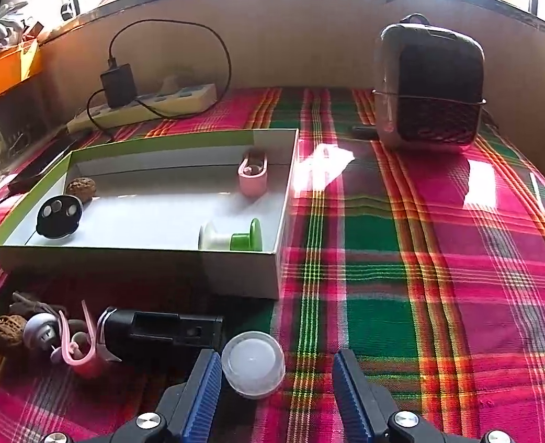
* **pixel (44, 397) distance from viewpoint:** 125 mm.
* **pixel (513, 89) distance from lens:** 429 mm.
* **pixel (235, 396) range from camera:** 129 mm.
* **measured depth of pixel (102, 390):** 131 mm.
